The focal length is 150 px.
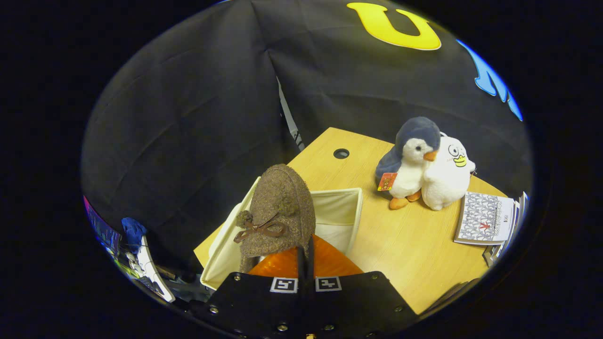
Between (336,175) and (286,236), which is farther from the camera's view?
(336,175)

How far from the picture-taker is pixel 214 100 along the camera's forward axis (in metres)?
0.553

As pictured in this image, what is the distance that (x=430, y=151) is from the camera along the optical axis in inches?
9.01

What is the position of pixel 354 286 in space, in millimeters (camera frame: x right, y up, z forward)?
(25, -66, 56)

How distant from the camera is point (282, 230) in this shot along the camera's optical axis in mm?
121

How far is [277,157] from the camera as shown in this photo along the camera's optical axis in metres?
0.960

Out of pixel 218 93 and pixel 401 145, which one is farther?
pixel 218 93

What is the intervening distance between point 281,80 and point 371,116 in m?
0.555

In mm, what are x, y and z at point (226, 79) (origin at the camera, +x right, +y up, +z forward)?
(-381, 525, 527)

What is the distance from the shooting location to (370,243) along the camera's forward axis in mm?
305

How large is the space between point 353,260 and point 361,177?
268 millimetres

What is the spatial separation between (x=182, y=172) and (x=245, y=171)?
364 mm

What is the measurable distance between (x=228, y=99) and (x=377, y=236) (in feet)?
2.802

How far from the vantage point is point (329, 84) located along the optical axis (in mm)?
578

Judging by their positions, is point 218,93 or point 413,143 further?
point 218,93

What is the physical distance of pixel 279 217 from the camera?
0.130 m

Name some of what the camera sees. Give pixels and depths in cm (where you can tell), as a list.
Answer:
- brown woolly shoe [279, 207]
- penguin plush [409, 163]: 28.0 cm
- wooden table [405, 240]: 27.7 cm
- open cream fabric storage box [346, 207]: 25.7 cm
- white plush [447, 174]

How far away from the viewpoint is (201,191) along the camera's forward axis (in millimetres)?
686
